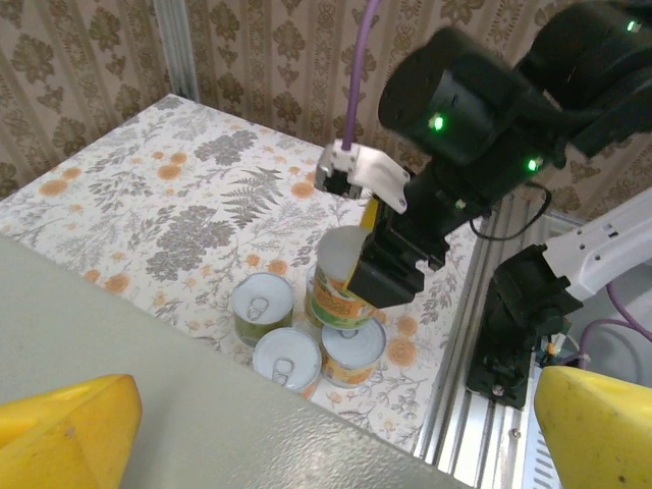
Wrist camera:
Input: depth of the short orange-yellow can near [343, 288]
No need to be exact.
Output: 34cm, roughly.
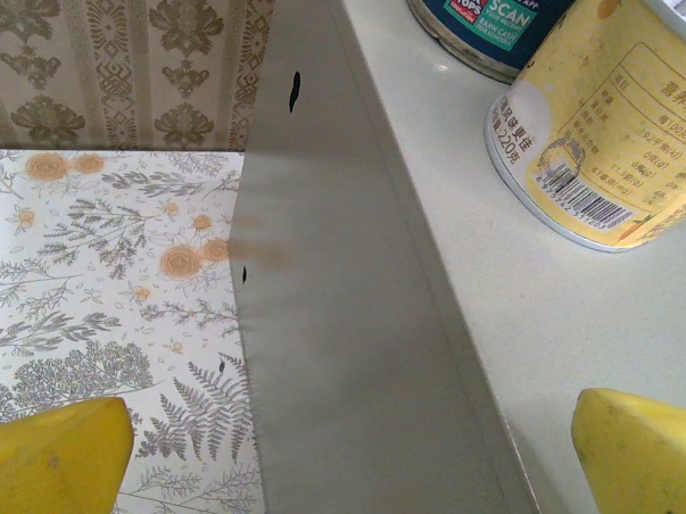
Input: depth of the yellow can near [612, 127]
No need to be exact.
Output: 12cm, roughly.
